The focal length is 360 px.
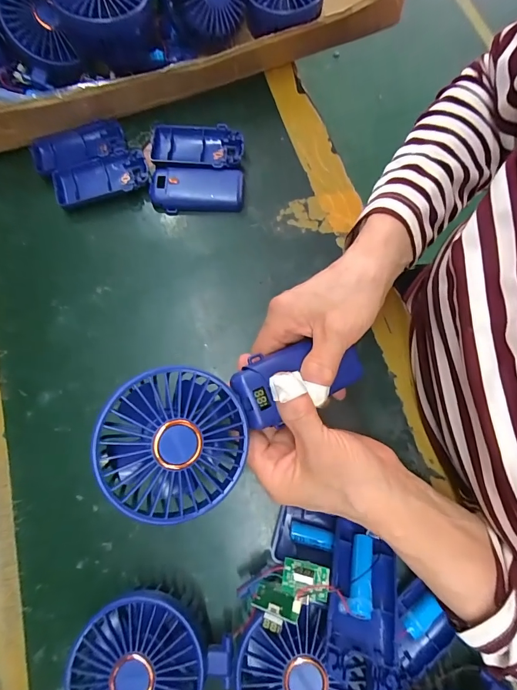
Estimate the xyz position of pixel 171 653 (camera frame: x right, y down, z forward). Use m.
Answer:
(-0.056, 0.200, 0.234)

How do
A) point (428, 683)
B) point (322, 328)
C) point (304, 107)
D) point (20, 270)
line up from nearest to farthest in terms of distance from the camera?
point (322, 328)
point (428, 683)
point (20, 270)
point (304, 107)

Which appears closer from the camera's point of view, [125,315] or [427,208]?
[427,208]

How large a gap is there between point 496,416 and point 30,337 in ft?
1.225

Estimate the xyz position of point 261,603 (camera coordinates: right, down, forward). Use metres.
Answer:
(0.002, 0.165, 0.231)

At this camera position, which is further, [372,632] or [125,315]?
[125,315]

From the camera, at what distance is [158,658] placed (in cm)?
23.2

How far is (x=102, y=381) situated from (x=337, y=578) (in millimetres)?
242

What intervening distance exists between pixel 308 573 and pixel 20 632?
0.722ft

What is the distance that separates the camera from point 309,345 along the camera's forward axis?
0.246 m

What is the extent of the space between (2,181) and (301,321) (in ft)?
1.235

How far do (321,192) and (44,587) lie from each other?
423 millimetres

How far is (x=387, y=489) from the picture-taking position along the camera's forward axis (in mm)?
208

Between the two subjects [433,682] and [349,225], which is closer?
[433,682]

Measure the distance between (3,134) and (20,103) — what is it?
0.155 feet

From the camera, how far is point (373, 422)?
30.7 cm

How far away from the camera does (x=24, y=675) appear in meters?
0.258

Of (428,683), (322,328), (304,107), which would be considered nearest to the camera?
(322,328)

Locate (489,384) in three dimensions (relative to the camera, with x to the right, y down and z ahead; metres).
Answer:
(0.132, 0.022, 0.207)

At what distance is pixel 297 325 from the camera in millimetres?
237

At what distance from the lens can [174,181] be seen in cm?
36.3

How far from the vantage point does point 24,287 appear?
1.146 ft

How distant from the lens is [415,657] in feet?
0.858
